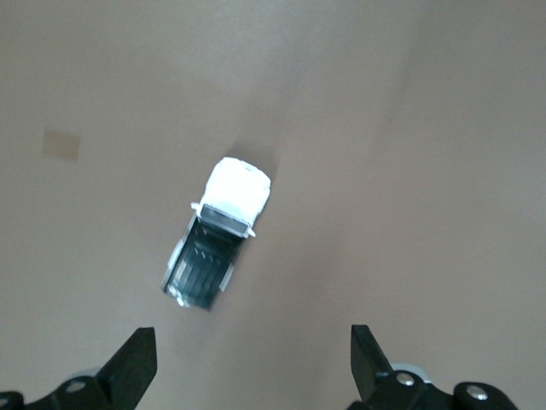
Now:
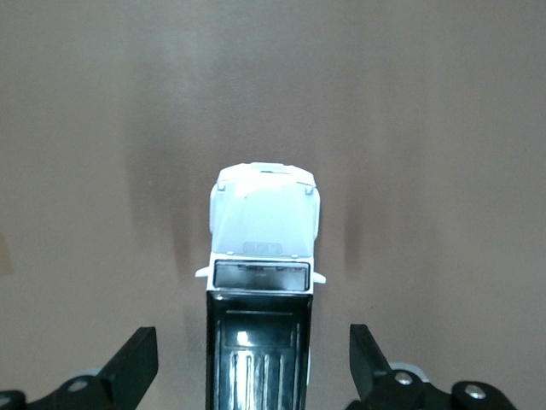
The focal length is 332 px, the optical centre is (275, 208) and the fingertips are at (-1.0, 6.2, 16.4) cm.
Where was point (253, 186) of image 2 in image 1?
[238, 174]
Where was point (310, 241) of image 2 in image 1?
[254, 214]
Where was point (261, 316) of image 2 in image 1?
[218, 237]
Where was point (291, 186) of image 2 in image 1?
[256, 182]
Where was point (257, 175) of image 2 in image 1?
[242, 169]
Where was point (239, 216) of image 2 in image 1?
[223, 187]
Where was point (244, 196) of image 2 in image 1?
[230, 178]
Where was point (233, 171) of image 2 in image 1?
[230, 161]
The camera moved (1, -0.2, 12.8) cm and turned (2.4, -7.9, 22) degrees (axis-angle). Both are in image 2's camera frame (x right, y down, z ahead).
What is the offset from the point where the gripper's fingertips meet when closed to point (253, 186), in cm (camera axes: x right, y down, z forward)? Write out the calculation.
In image 1: (238, 174)
Lens distortion: small
Corrected for the turn = (238, 174) rotated by (-2.4, 7.9, -22) degrees = (276, 195)
Disparity in x = 276 - 253 = 23 px
Pixels from centre = 276 - 275 = 1 px
Depth = (focal length * move right - pixels from centre * move ahead) / disparity = (332 * 1 - 1 * 12.8) / 23 = (332 - 12.8) / 23 = 319.2 / 23 = 13.9 cm
Right of the camera = (x - centre x) * depth / focal length = (253 - 275) * 13.9 / 332 = -0.9 cm
Down from the camera = (y - centre y) * depth / focal length = (186 - 208) * 13.9 / 332 = -0.9 cm
From the fingertips = (right, down, depth) - fingertips = (-0.9, -0.9, 13.9) - (-1.0, 6.2, 16.4) = (0.1, -7.1, -2.5) cm
Is that point where the fingertips would close? no
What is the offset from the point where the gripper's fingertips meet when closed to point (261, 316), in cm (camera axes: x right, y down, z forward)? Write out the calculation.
In image 1: (218, 237)
Lens distortion: small
Corrected for the turn = (218, 237) rotated by (-2.4, 7.9, -22) degrees = (281, 261)
Disparity in y = 261 - 316 = -55 px
Pixels from centre = 261 - 208 = 53 px
Depth = (focal length * move down - pixels from centre * move ahead) / disparity = (332 * (-0.2) - 53 * 12.8) / (-55) = (-66.4 - 678.4) / (-55) = -744.8 / (-55) = 13.5 cm
Right of the camera = (x - centre x) * depth / focal length = (261 - 275) * 13.5 / 332 = -0.6 cm
Down from the camera = (y - centre y) * depth / focal length = (316 - 208) * 13.5 / 332 = 4.4 cm
From the fingertips = (right, down, depth) - fingertips = (-0.6, 4.4, 13.5) - (-1.0, 6.2, 16.4) = (0.4, -1.8, -2.9) cm
Is that point where the fingertips would close? no
